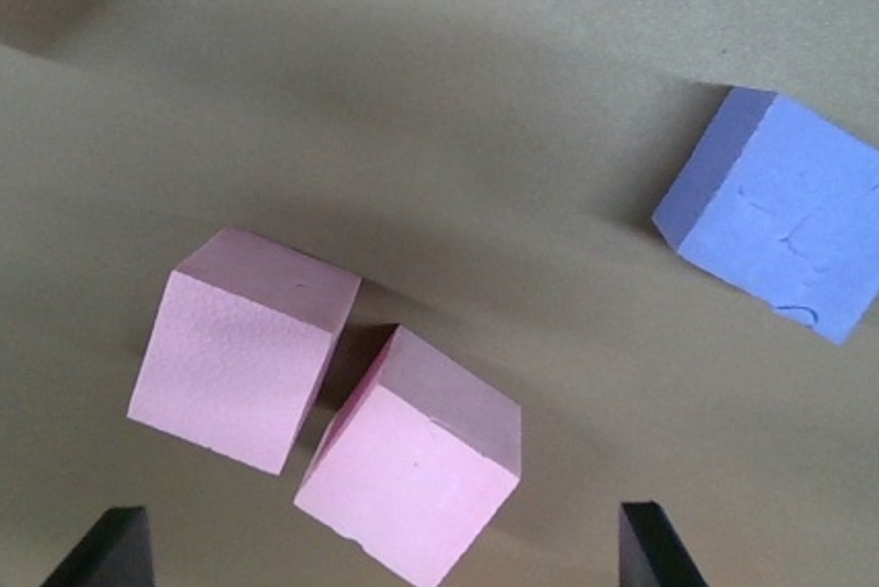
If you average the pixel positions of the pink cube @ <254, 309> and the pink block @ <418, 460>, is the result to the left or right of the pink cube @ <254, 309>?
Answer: right
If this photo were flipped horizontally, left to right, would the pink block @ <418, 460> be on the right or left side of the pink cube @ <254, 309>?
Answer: left
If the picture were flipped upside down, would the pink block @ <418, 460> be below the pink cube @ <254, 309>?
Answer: no
